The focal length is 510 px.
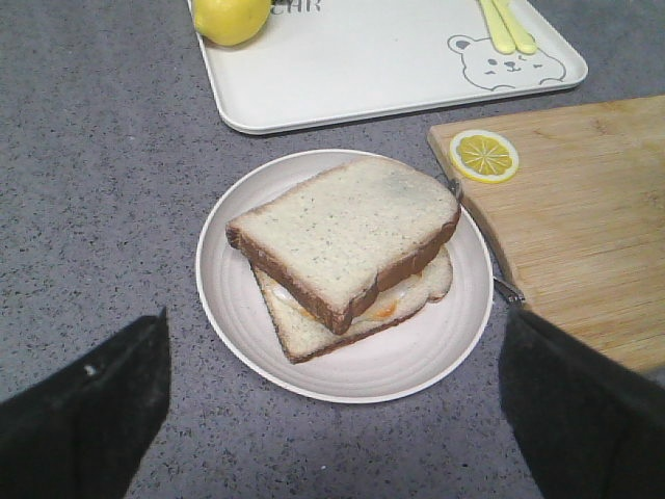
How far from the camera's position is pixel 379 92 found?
0.486 m

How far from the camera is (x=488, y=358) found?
33.3cm

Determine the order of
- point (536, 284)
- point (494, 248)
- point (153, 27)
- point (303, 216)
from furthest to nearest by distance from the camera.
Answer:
point (153, 27) > point (494, 248) > point (536, 284) > point (303, 216)

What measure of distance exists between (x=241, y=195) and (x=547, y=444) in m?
0.308

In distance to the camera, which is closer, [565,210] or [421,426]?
[421,426]

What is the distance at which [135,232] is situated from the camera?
0.367 metres

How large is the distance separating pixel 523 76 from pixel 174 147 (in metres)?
0.349

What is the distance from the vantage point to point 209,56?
49.2 centimetres

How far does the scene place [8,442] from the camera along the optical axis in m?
0.061

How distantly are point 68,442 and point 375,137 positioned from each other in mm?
404

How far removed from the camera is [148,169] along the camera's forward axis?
403mm

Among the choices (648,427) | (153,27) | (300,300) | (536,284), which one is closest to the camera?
(648,427)

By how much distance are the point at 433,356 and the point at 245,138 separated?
237 millimetres

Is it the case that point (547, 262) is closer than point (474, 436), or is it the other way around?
point (474, 436)

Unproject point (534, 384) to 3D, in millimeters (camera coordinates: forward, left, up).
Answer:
(90, -35, -28)

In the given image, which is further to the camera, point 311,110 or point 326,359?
point 311,110

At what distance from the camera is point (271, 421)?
298 mm

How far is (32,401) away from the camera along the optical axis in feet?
0.229

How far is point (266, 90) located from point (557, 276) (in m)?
0.293

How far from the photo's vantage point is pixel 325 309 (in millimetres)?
284

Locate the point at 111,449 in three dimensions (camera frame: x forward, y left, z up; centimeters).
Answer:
(8.0, 3.5, -3.5)

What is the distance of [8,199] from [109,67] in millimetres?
164

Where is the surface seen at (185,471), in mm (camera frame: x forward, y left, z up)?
(278, 80, -132)
